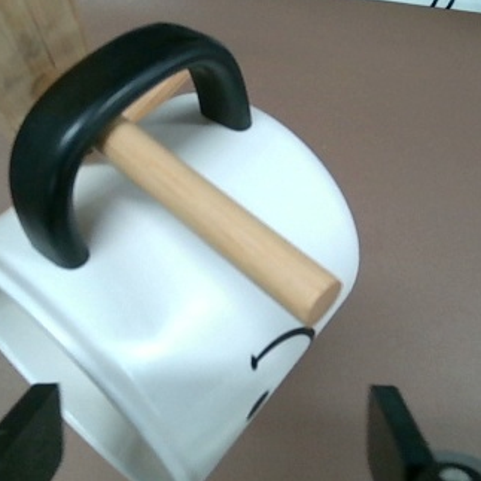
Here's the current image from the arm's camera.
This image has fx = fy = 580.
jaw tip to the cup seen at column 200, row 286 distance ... 2.0 inches
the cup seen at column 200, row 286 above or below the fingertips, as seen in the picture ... above
